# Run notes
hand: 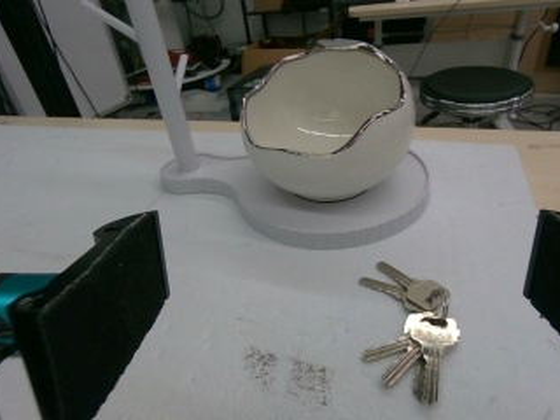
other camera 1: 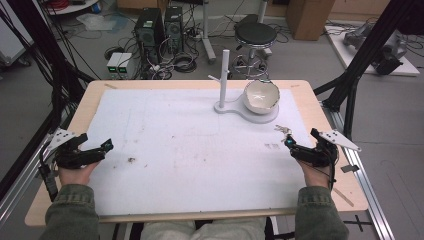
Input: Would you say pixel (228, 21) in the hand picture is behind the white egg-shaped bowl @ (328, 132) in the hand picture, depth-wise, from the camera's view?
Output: Yes
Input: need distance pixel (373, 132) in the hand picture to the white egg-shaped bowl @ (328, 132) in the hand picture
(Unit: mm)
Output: 100 millimetres
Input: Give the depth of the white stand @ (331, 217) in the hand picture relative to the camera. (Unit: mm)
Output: 285 millimetres
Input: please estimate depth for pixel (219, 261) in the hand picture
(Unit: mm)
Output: 282 millimetres
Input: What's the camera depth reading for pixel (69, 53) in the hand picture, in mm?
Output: 2222 millimetres
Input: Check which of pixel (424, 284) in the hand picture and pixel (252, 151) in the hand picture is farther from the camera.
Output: Pixel (252, 151) in the hand picture
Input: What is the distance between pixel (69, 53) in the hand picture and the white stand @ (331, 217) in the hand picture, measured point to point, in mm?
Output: 2465 millimetres
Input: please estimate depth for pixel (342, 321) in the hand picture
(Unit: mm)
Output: 223 millimetres
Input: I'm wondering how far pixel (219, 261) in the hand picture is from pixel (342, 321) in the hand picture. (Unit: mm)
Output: 104 millimetres
